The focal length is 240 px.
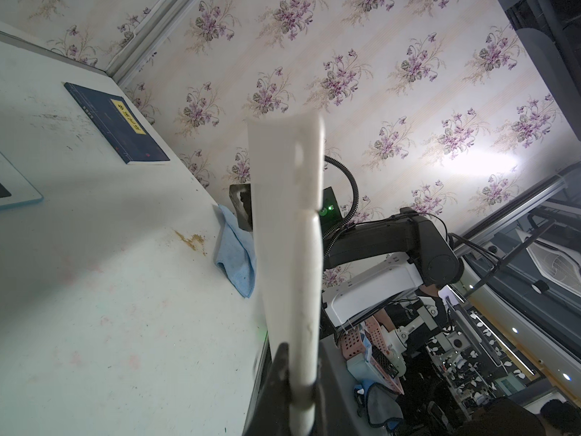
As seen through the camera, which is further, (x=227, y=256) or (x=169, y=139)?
(x=169, y=139)

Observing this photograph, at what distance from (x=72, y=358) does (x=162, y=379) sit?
10.2 centimetres

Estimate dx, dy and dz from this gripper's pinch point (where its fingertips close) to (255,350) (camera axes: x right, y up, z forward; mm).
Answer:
(-74, -196, 398)

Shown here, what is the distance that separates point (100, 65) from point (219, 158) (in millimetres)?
373

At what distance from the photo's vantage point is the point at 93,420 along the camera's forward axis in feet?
0.821

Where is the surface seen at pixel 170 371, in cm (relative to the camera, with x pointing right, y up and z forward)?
(-15.8, -19.1, 33.7)

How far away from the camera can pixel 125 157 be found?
20.34 inches

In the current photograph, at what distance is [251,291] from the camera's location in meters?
0.586

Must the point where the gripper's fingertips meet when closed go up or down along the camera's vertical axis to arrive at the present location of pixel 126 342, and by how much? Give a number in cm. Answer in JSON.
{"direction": "down", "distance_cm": 9.5}

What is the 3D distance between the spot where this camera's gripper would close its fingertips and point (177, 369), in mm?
330

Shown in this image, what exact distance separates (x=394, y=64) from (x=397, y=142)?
206 millimetres

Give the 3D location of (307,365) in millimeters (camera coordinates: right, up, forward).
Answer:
(5, -42, 74)

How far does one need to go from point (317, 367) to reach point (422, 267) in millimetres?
426

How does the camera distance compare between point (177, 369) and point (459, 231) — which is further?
point (459, 231)

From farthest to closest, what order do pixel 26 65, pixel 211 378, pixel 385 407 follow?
pixel 385 407 → pixel 26 65 → pixel 211 378

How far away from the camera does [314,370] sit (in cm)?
7.4

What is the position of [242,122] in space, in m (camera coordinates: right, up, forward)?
(-0.146, 0.277, 0.762)

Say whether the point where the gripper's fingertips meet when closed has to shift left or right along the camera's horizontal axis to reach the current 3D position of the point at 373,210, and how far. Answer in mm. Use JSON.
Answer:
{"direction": "right", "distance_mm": 270}

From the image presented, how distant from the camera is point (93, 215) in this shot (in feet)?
1.264

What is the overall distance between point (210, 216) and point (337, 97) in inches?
19.30

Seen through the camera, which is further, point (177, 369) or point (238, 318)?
point (238, 318)

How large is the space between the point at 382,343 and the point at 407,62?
94.5cm

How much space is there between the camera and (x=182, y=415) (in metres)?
0.317

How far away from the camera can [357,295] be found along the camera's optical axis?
475mm

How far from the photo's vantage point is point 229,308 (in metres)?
0.510

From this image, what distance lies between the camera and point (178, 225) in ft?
1.747

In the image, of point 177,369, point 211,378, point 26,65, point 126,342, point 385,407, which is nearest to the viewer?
point 126,342
